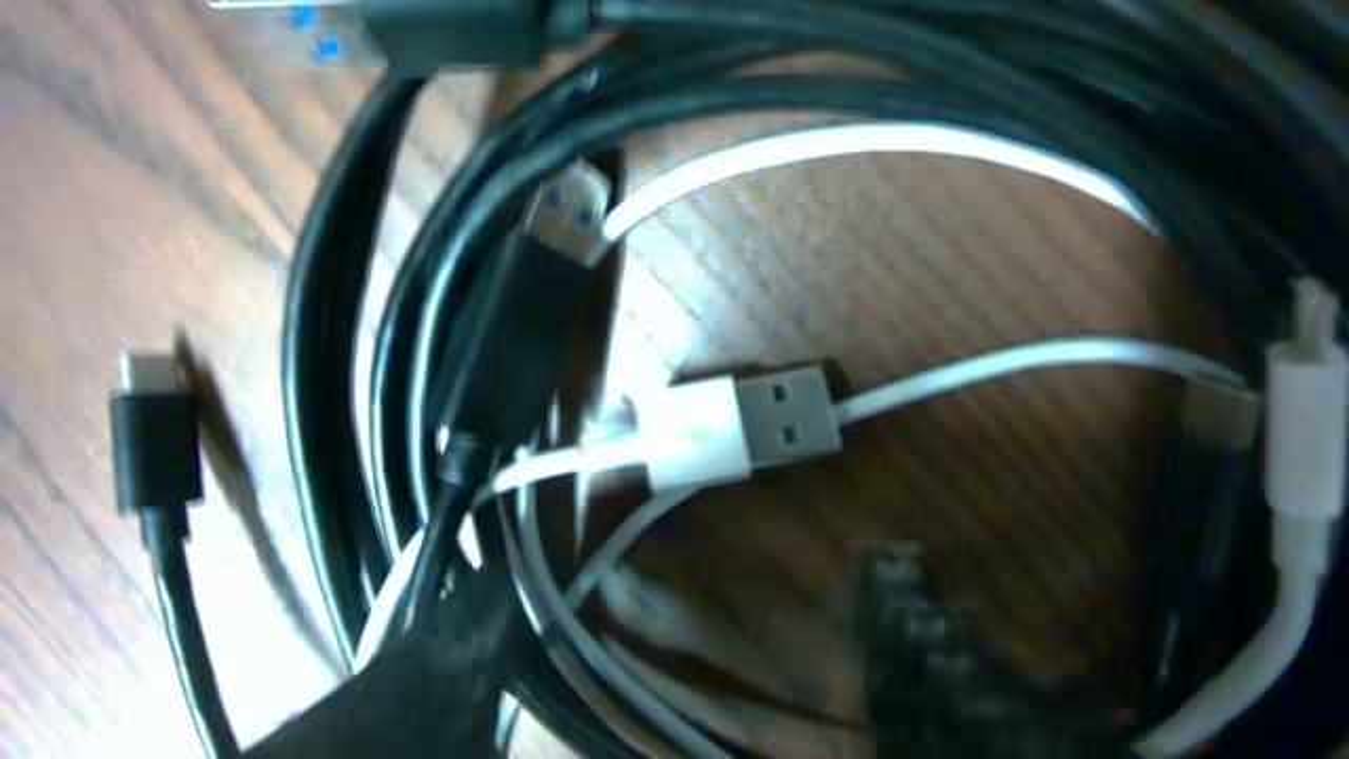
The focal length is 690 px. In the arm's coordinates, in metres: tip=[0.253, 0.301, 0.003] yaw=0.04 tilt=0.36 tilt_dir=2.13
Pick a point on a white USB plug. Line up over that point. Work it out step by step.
White USB plug: at (736, 418)
Where the gripper would land: (684, 584)
Offset right in the image ≈ 0.008 m
Offset up in the image ≈ 0.029 m
Image right, in the arm's axes = (cos(yaw), sin(yaw)) = (cos(0.04), sin(0.04)) = (0.999, 0.040)
Image up, in the arm's axes = (-sin(yaw), cos(yaw)) = (-0.040, 0.999)
Move = offset right * image right + offset up * image up = 0.008 * (0.999, 0.040) + 0.029 * (-0.040, 0.999) = (0.007, 0.029) m
Goal = tip + move = (0.253, 0.301) + (0.007, 0.029) = (0.260, 0.330) m
Length of the move = sqrt(0.007^2 + 0.029^2) = 0.030 m
Lined up before the move (within 0.02 m)? 0.030 >= 0.02, so no
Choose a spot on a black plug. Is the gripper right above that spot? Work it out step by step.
Black plug: at (154, 448)
Where the gripper would land: (684, 584)
Offset right in the image ≈ -0.091 m
Offset up in the image ≈ 0.020 m
Image right, in the arm's axes = (cos(yaw), sin(yaw)) = (cos(0.04), sin(0.04)) = (0.999, 0.040)
Image up, in the arm's axes = (-sin(yaw), cos(yaw)) = (-0.040, 0.999)
Move = offset right * image right + offset up * image up = -0.091 * (0.999, 0.040) + 0.020 * (-0.040, 0.999) = (-0.092, 0.016) m
Goal = tip + move = (0.253, 0.301) + (-0.092, 0.016) = (0.161, 0.317) m
Length of the move = sqrt((-0.092)^2 + 0.016^2) = 0.093 m
Lined up (within 0.02 m)? 0.093 >= 0.02, so no
